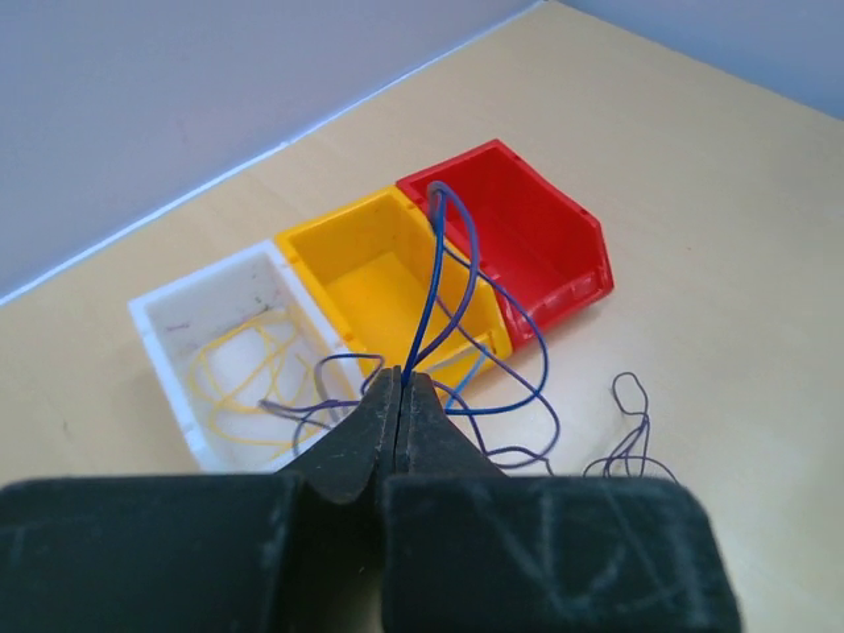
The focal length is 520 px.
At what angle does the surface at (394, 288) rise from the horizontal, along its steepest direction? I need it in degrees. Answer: 1 deg.
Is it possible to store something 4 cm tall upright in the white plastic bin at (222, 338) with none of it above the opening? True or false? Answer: True.
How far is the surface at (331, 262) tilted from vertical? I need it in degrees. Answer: 2 deg.
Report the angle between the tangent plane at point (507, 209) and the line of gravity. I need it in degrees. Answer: 5 deg.
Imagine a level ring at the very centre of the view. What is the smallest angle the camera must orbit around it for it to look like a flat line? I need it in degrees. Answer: 55 deg.
